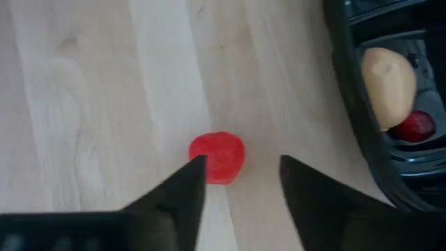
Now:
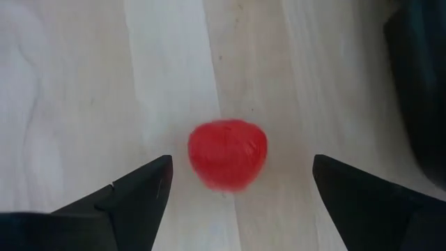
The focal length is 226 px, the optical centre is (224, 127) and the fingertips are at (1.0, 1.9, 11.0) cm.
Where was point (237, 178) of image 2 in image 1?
[226, 175]
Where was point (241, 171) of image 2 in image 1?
[226, 168]
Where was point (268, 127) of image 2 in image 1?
[247, 133]
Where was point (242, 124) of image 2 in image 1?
[225, 135]
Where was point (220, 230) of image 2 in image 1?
[217, 211]
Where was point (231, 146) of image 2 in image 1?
[219, 152]
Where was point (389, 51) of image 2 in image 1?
[335, 73]
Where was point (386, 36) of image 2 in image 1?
[332, 61]
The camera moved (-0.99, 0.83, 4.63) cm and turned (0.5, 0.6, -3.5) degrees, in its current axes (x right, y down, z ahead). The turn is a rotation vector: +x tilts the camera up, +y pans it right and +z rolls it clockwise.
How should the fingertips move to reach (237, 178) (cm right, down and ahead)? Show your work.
Match in image 1: (226, 175)
Lens distortion: small, but the shift is too small to rely on once the turn is undone
Depth ≈ 10.3 cm
Right of the camera = (x − centre x) × depth / focal length = (237 − 224) × 10.3 / 226 = 0.6 cm
Down from the camera = (y − centre y) × depth / focal length = (178 − 127) × 10.3 / 226 = 2.3 cm
From the fingertips = (right, down, depth) − fingertips = (0.6, 2.3, 10.3) − (1.0, 1.9, 11.0) = (-0.4, 0.4, -0.7) cm
Would the fingertips close on that exact spot? yes
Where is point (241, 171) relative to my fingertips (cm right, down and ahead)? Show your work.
Match in image 1: (226, 168)
Lens distortion: small
Without the rotation = (226, 168) rotated by (-0.5, -0.6, 3.5) degrees = (221, 170)
Disparity in x = 221 − 241 = -20 px
Pixels from centre = 221 − 224 = -3 px
Depth = (focal length × move right − pixels from centre × move ahead) / disparity = (226 × (-0.99) − (-3) × 4.63) / (-20) = (-223.74 − (-13.89)) / (-20) = -209.85 / (-20) = 10.5 cm
Right of the camera = (x − centre x) × depth / focal length = (241 − 224) × 10.5 / 226 = 0.8 cm
Down from the camera = (y − centre y) × depth / focal length = (171 − 127) × 10.5 / 226 = 2.0 cm
From the fingertips = (right, down, depth) − fingertips = (0.8, 2.0, 10.5) − (1.0, 1.9, 11.0) = (-0.2, 0.1, -0.5) cm
Would the fingertips close on that exact spot? yes
